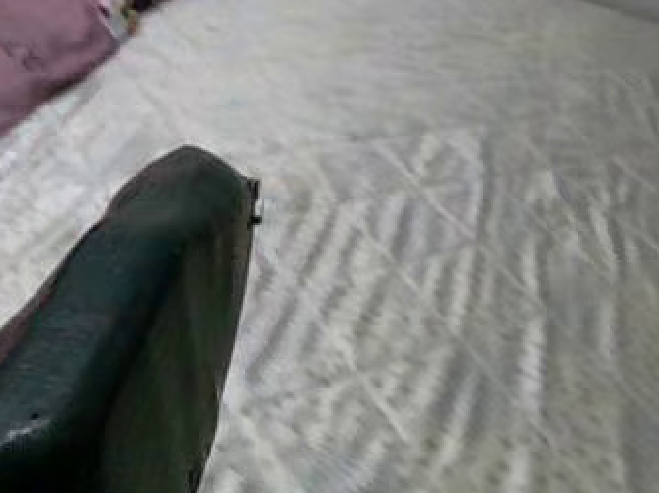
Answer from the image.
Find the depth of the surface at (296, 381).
From the viewpoint of this photo, the surface at (296, 381) is 23.8in away.
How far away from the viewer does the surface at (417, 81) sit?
The surface at (417, 81) lies at roughly 39.4in from the camera.
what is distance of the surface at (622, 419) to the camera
In camera coordinates, the surface at (622, 419) has a depth of 24.6in.
